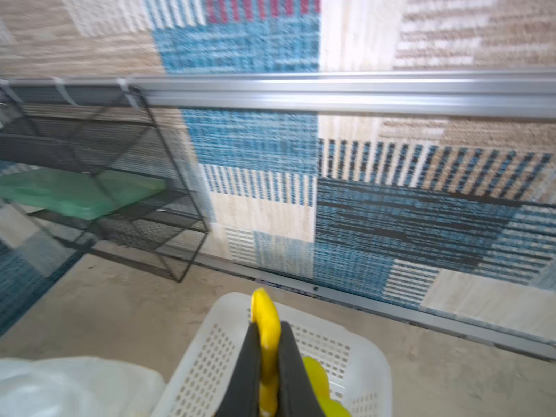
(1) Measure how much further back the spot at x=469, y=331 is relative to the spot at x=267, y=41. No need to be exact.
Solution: 181 mm.
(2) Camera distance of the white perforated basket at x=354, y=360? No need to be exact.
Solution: 364 mm.
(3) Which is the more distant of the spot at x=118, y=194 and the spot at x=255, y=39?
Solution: The spot at x=118, y=194.
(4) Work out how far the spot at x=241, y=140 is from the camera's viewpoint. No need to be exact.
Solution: 366 mm.
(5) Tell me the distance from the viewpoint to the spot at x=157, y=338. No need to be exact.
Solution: 459 mm.
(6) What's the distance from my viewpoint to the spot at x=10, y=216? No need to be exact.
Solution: 506 mm.
